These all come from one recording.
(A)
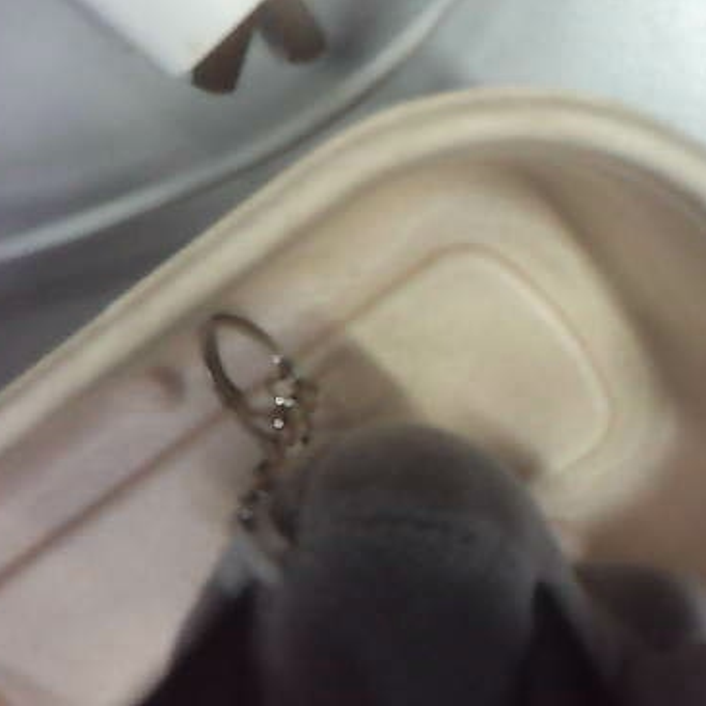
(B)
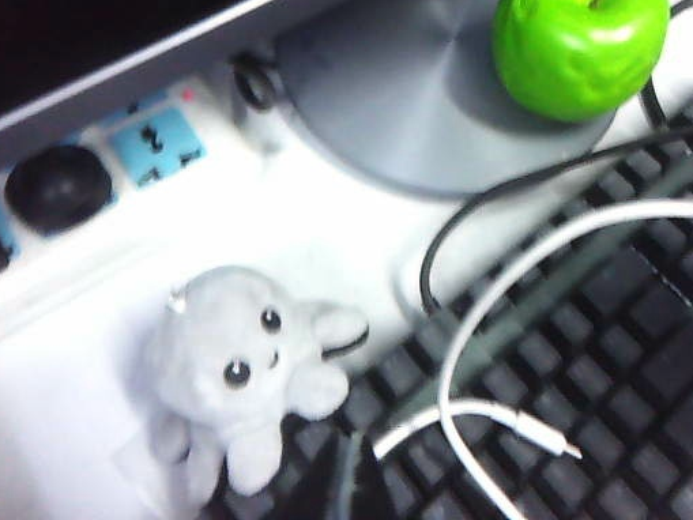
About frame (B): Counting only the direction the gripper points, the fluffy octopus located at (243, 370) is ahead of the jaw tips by 8.9 cm.
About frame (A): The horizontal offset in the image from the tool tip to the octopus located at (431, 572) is 0.4 cm right.
